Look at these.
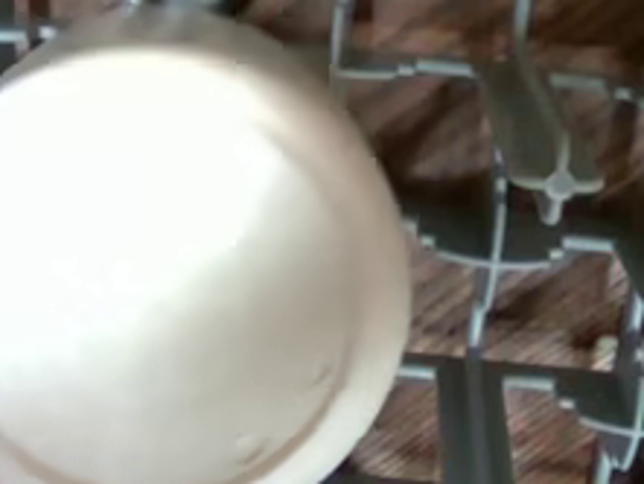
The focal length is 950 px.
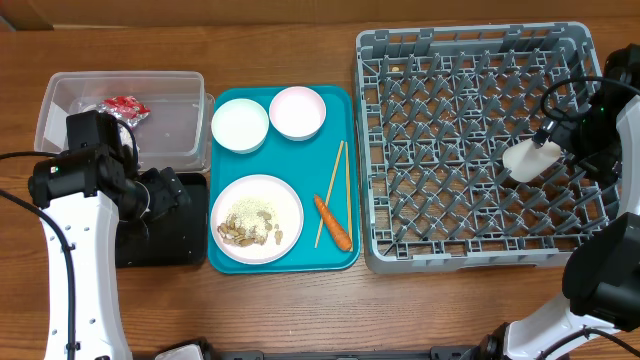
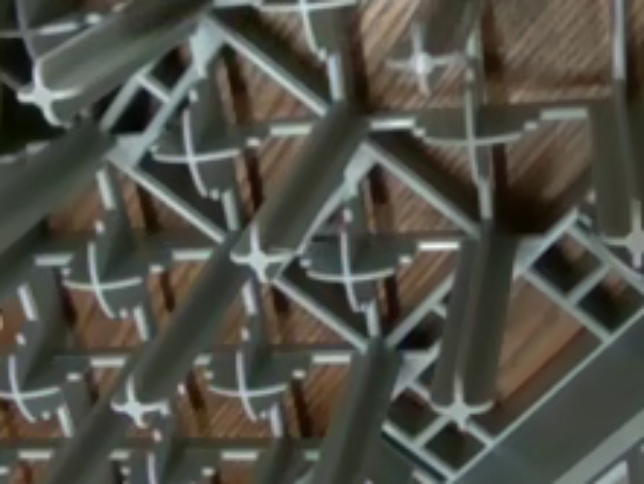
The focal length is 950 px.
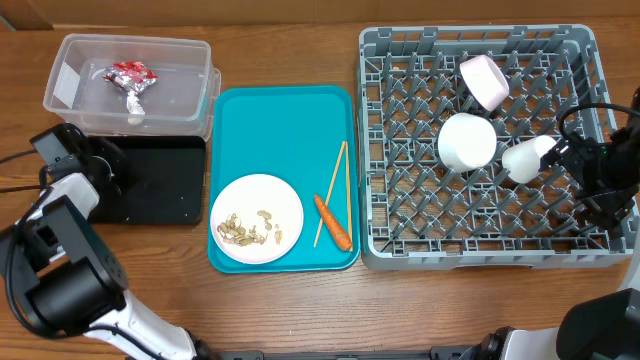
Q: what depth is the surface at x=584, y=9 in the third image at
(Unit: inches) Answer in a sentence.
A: The camera is 9.5 in from the surface at x=584, y=9 in the third image.
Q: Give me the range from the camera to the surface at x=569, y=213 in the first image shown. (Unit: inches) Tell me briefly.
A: Estimated at 8.6 in.
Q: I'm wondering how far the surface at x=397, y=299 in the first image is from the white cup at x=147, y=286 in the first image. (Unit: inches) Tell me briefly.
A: Straight line: 1.1 in.
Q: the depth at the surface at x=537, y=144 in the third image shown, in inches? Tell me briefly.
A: Depth: 10.1 in.
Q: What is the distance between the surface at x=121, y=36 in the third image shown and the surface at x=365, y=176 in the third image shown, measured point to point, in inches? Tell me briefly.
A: Best guess: 3.3 in.
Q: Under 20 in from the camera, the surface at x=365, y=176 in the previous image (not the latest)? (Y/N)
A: Y.
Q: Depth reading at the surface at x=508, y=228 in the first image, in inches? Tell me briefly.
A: Estimated at 8.1 in.
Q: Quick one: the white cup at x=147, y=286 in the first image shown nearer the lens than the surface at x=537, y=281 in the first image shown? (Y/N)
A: Y.
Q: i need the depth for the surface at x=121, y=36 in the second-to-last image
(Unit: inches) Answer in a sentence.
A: I'd estimate 8.2 in.
